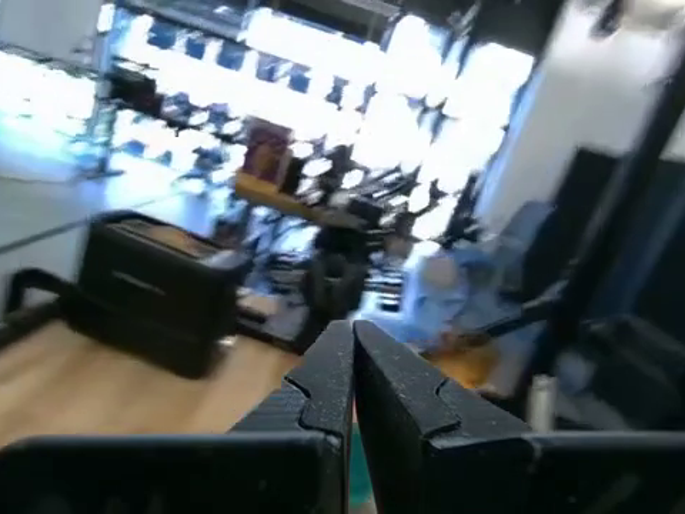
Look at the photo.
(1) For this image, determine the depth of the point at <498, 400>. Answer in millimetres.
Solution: About 834 millimetres.
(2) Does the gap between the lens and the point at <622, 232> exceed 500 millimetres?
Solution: yes
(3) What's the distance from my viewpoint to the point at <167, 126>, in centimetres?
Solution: Approximately 472.9 centimetres.
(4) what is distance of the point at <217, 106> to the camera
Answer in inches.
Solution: The depth is 182.9 inches.
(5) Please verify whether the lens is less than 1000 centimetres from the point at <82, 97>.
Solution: yes
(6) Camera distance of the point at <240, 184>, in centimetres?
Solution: Around 208.1 centimetres.
